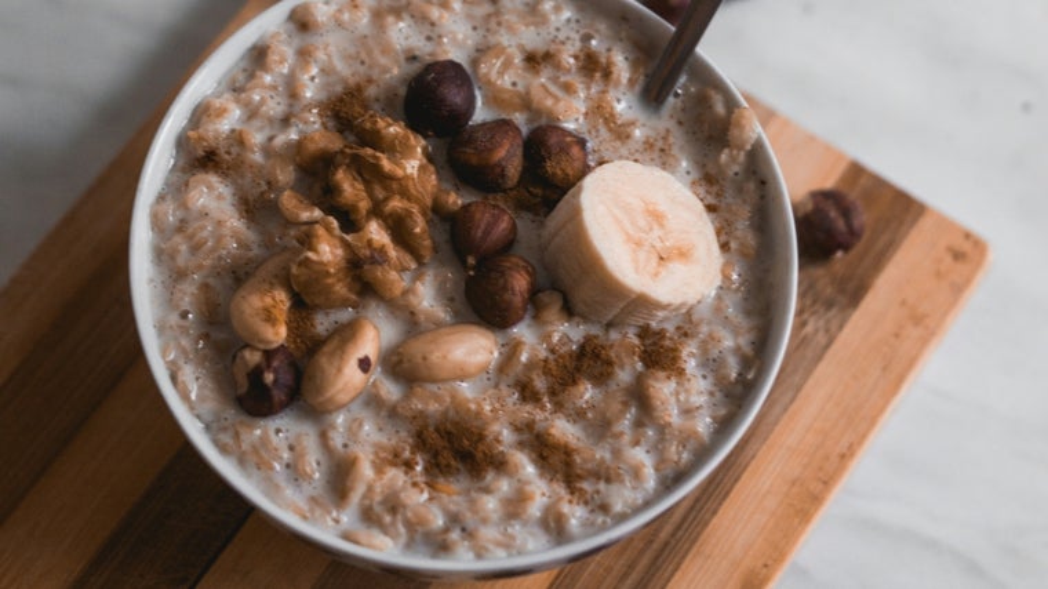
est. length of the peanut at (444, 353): 2.1 cm
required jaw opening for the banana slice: 3.2 cm
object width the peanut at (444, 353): 1.0 cm
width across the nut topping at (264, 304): 1.1 cm
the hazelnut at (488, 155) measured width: 1.4 cm
